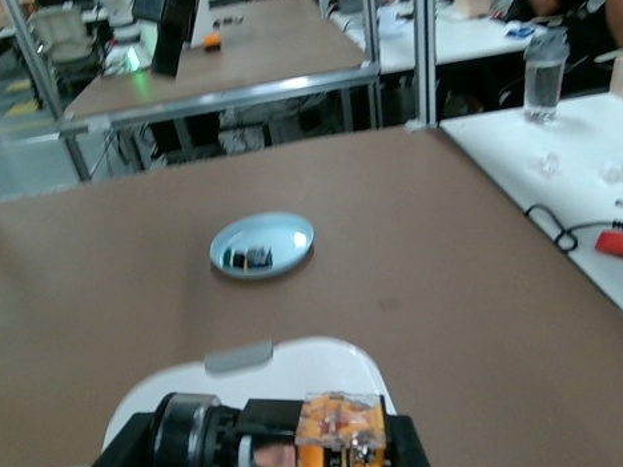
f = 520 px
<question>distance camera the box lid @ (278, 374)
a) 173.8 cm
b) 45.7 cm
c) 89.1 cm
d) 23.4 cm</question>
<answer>b</answer>
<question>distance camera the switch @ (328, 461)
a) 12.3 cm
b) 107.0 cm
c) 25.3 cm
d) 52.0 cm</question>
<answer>a</answer>
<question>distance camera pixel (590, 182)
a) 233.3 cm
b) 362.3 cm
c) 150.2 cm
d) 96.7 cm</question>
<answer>d</answer>
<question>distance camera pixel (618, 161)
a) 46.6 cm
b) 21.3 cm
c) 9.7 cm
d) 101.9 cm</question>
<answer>d</answer>
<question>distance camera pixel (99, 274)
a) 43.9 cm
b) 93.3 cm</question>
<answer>b</answer>
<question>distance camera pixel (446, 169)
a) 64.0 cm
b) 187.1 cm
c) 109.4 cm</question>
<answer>c</answer>
